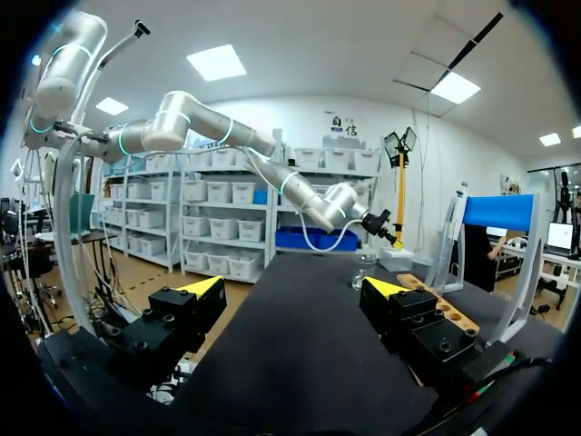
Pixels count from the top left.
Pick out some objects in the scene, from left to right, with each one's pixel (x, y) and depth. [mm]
1. white box: [132, 214], 2210 mm
2. white plastic storage bin: [137, 190], 2188 mm
3. white plastic storage bin: [150, 219], 2241 mm
4. white plastic storage bin: [150, 245], 2206 mm
5. white plastic storage bin: [192, 226], 2066 mm
6. white plastic storage bin: [195, 190], 1996 mm
7. white plastic storage bin: [218, 192], 2068 mm
8. white plastic storage bin: [221, 229], 2054 mm
9. white box: [226, 156], 2082 mm
10. white box: [242, 193], 2072 mm
11. white plastic storage bin: [243, 265], 2018 mm
12. white plastic storage bin: [253, 231], 2069 mm
13. blue plastic bin: [260, 195], 2058 mm
14. blue plastic bin: [286, 236], 1926 mm
15. white plastic storage bin: [306, 158], 2046 mm
16. white plastic storage bin: [338, 160], 1971 mm
17. blue plastic bin: [349, 242], 1875 mm
18. white plastic storage bin: [365, 162], 1922 mm

